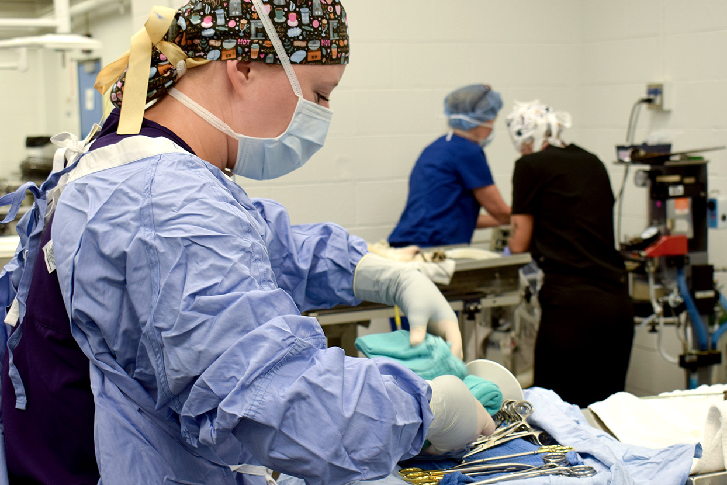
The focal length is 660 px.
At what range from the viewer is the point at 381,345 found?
1.27 metres

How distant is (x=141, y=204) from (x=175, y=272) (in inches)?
3.8

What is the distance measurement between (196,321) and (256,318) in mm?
65

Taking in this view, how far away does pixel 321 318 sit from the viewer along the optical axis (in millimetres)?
2434

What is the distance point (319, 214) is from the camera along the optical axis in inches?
134

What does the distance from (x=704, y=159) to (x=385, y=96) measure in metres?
1.55

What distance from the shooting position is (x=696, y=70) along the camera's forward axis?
326cm

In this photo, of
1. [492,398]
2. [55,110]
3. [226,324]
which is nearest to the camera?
[226,324]

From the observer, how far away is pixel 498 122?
3787mm

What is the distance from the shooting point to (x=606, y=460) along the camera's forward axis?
1.14 metres

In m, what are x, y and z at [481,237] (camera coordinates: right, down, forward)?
(0.70, -0.03, 3.88)

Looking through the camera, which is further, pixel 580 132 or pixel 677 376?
pixel 580 132

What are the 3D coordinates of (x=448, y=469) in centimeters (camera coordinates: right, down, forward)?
(15, 39, 113)

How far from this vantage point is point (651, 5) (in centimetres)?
348

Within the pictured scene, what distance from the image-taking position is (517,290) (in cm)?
271

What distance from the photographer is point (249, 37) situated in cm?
94

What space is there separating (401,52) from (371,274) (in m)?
2.37

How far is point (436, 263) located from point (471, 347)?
2.17 feet

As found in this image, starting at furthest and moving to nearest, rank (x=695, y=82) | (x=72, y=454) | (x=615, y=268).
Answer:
(x=695, y=82) → (x=615, y=268) → (x=72, y=454)

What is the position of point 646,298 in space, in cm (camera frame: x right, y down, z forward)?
(127, 25, 296)

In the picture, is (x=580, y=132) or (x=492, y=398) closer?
(x=492, y=398)

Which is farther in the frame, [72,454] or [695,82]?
[695,82]

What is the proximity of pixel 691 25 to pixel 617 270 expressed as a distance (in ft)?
4.87
